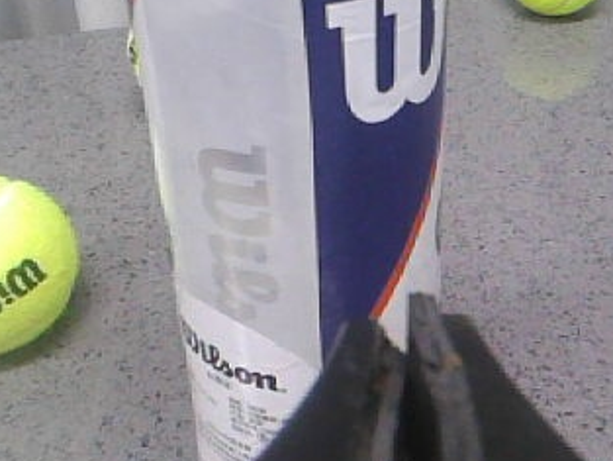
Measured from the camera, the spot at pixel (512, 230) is 43.2 cm away.
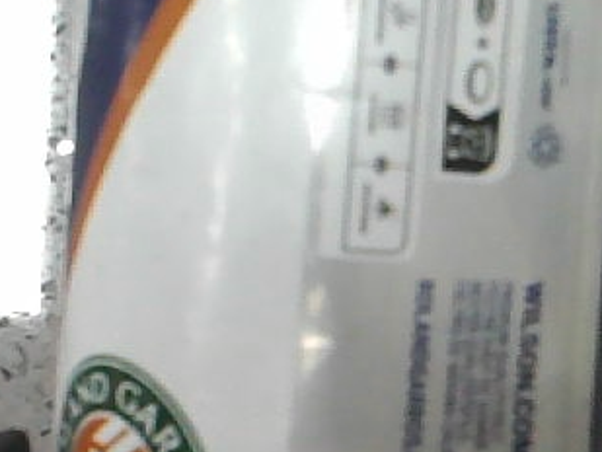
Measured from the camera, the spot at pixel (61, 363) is 9.8 cm away.
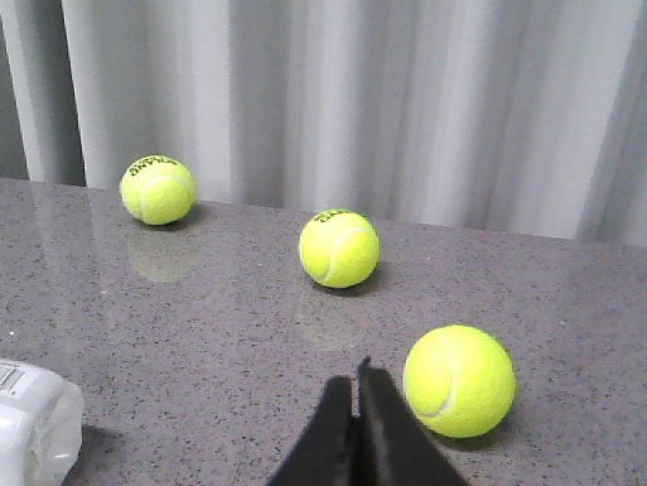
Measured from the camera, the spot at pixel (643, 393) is 42.5 cm away.
